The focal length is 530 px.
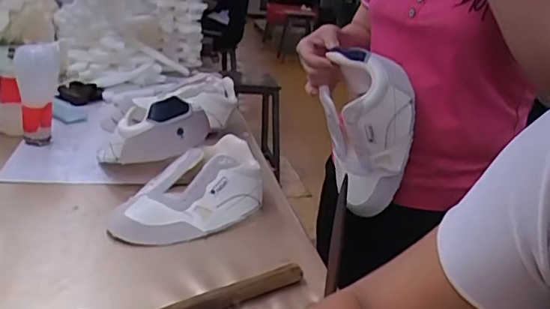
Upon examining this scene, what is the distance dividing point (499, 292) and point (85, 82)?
3.663 ft

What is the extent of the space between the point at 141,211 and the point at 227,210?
116mm

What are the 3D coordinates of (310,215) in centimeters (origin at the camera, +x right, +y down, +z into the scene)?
(15.4, 26.4, 229.6)

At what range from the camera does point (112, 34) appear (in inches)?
56.00

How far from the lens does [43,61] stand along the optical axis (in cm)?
92.0

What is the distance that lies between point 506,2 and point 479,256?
0.409 m

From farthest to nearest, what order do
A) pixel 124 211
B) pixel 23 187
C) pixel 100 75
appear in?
pixel 100 75
pixel 23 187
pixel 124 211

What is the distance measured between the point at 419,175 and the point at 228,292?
343 mm

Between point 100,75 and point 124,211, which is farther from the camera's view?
point 100,75

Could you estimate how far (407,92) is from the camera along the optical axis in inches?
28.09

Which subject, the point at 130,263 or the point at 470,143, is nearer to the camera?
the point at 130,263

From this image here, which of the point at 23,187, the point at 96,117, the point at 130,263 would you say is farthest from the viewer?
the point at 96,117

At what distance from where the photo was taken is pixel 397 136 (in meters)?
0.724

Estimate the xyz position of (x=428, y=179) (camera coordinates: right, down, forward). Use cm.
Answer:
(22.2, 3.6, 77.0)

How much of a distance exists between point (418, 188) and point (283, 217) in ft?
0.661

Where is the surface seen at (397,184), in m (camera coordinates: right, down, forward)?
(0.176, 0.042, 0.760)

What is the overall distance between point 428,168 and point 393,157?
0.065m

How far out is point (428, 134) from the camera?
2.457 ft

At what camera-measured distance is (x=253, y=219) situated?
75.2cm

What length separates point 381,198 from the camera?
0.782m

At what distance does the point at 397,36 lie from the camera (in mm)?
755

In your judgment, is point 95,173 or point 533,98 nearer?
point 533,98

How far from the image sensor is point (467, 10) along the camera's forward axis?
0.711 meters
